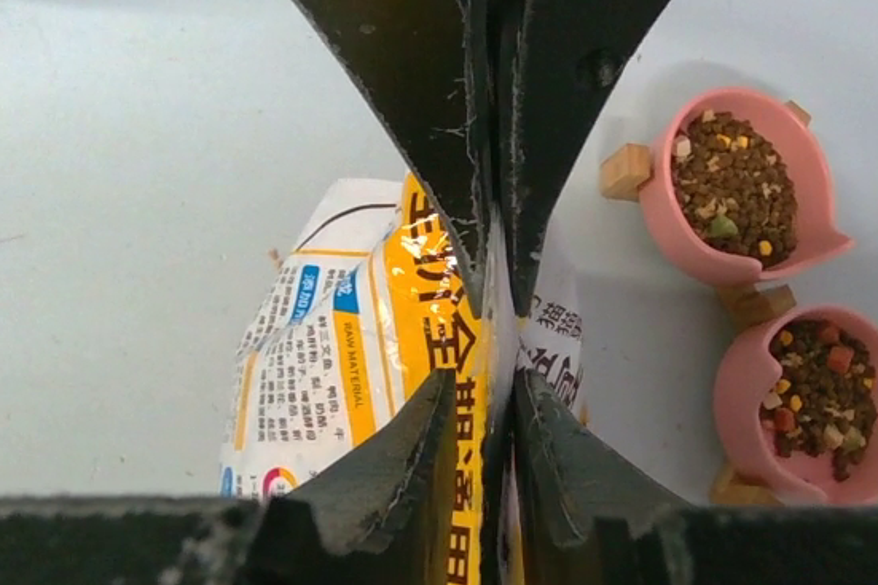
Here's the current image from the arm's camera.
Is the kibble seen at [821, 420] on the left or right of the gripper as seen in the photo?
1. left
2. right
2

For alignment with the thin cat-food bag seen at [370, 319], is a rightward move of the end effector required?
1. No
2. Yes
1

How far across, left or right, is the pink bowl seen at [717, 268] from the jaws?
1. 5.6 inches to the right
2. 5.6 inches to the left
1

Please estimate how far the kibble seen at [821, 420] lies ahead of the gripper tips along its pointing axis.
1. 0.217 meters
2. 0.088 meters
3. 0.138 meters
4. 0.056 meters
3

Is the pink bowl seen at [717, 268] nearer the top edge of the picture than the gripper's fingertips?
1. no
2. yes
2

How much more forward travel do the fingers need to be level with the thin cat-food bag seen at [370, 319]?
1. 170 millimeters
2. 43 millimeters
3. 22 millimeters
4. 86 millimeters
2

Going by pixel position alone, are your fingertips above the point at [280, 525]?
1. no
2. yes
2

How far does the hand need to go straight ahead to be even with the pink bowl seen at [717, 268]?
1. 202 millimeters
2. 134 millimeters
1

